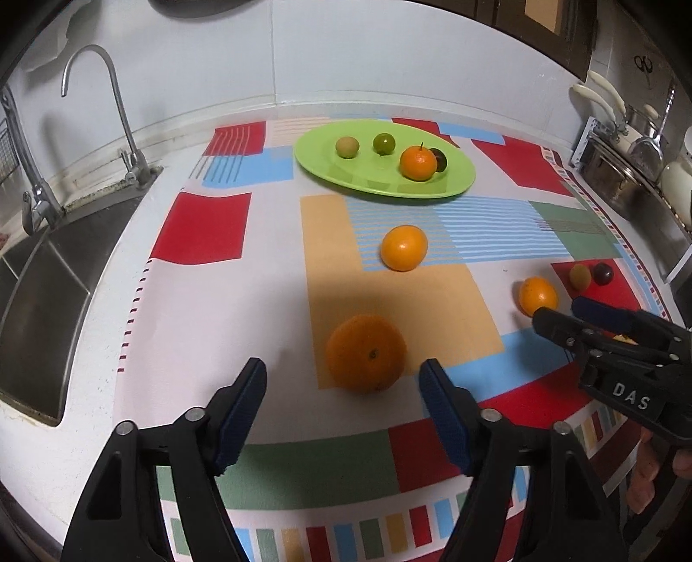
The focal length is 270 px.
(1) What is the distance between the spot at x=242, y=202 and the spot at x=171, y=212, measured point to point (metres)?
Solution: 0.072 m
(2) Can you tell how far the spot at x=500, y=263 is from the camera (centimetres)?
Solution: 20.3 cm
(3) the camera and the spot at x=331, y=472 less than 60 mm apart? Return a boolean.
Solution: false
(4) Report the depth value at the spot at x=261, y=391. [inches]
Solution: 4.0 in
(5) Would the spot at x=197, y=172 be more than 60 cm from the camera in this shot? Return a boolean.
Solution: false
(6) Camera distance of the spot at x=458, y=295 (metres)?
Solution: 0.181 m
